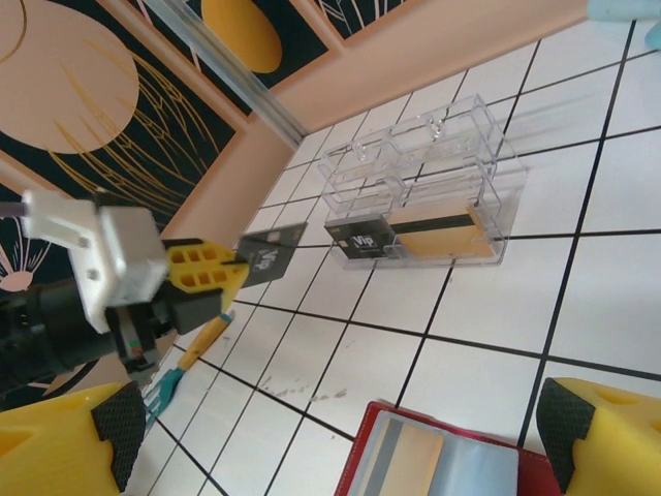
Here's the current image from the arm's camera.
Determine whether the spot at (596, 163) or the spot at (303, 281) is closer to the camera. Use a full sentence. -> Comparing the spot at (596, 163) and the spot at (303, 281), the smaller distance from the camera belongs to the spot at (596, 163).
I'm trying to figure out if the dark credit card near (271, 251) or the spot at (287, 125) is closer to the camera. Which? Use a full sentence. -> Of the dark credit card near (271, 251) and the spot at (287, 125), the camera is closer to the dark credit card near (271, 251).
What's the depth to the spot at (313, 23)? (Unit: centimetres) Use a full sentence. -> Along the camera's viewing axis, the spot at (313, 23) is 67.7 cm out.
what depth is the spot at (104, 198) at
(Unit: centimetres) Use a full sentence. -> The estimated depth of the spot at (104, 198) from the camera is 21.6 cm.
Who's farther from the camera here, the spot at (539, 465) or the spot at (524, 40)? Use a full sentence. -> Looking at the spot at (539, 465) and the spot at (524, 40), the one further back is the spot at (524, 40).
